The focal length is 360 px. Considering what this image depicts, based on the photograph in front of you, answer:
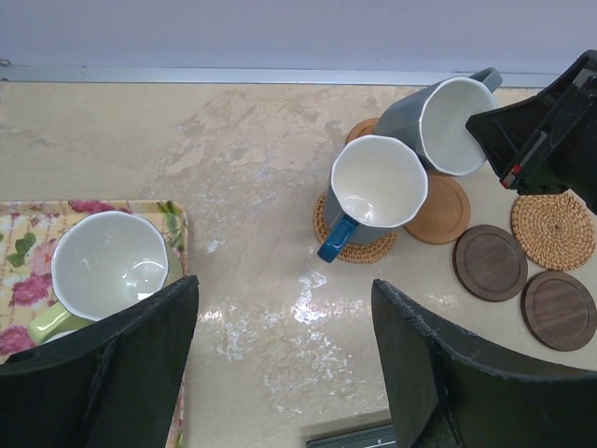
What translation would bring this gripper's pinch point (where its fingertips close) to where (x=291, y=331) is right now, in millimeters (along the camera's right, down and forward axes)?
(-5, 85, 232)

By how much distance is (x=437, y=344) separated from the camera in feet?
0.268

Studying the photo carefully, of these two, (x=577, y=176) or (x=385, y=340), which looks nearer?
(x=385, y=340)

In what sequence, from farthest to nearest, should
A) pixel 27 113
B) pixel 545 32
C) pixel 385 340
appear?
pixel 545 32, pixel 27 113, pixel 385 340

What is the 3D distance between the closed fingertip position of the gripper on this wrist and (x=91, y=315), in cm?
18.6

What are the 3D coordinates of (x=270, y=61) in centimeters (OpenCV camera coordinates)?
(-4.4, -21.7, 47.3)

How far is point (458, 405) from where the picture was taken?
6.8 cm

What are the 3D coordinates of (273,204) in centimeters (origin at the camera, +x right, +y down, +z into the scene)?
(-3.5, -2.5, 41.6)

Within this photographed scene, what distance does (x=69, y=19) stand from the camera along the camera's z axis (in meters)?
0.395

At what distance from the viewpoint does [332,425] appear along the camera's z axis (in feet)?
1.180

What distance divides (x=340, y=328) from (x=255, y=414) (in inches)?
4.75

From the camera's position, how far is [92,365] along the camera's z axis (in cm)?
7.2

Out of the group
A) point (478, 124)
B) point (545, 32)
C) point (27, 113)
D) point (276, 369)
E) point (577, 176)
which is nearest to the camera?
point (577, 176)

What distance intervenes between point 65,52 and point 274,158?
11.23 inches

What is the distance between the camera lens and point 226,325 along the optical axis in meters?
0.376

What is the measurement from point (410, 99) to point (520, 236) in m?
0.230

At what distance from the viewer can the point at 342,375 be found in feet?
1.226

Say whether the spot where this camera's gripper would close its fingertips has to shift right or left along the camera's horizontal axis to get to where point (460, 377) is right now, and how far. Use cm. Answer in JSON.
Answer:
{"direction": "right", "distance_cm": 3.7}

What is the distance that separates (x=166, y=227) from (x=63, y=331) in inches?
5.94

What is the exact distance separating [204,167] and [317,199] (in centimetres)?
13.5

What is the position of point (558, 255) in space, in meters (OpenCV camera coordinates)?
(0.303, 0.034, 0.430)

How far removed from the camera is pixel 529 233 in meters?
0.433

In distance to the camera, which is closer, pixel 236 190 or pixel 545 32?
pixel 236 190

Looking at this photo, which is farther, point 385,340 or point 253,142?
point 253,142

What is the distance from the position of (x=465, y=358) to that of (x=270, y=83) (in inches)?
17.94

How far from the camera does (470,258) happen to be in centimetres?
41.6

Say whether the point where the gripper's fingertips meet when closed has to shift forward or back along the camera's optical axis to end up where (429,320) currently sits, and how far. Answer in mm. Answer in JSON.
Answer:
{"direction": "back", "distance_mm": 50}
